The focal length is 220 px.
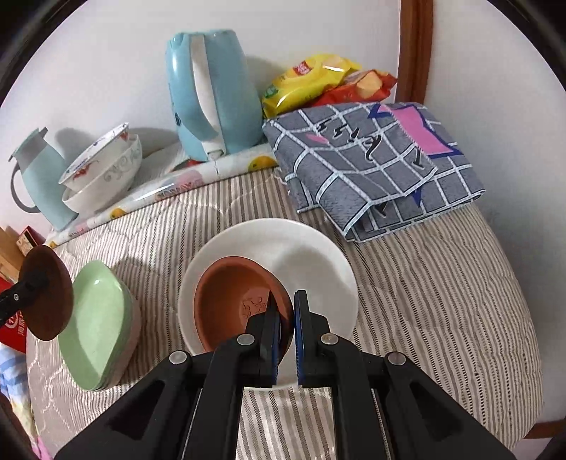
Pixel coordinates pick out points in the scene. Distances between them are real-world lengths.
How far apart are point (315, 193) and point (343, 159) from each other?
0.057 metres

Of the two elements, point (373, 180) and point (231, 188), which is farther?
point (231, 188)

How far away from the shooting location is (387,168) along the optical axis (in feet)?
0.743

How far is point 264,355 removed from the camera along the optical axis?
0.070 meters

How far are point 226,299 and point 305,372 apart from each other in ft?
0.248

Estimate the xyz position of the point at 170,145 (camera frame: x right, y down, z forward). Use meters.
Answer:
(-0.251, -0.204, 0.384)

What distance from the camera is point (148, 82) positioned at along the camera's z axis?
0.269 m

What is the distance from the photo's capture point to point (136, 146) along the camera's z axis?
0.280 m

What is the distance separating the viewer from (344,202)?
17.7cm

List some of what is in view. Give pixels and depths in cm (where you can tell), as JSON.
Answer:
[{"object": "green plate", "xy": [95, 326]}, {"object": "brown bowl", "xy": [46, 293]}, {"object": "folded grey checked cloth", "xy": [371, 166], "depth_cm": 22.2}, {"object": "white dish", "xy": [290, 244], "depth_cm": 16.8}, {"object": "terracotta bowl", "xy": [230, 301], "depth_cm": 12.5}]

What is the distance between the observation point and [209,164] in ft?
0.879

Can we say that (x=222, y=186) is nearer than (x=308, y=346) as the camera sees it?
No

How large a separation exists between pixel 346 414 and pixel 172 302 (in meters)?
0.207

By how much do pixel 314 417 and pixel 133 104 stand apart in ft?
1.827

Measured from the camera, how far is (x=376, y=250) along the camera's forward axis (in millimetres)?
208

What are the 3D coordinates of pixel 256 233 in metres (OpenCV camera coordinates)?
(-0.024, -0.006, 0.168)

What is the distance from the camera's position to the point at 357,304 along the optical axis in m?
0.126

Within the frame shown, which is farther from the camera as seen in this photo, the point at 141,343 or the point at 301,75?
the point at 301,75
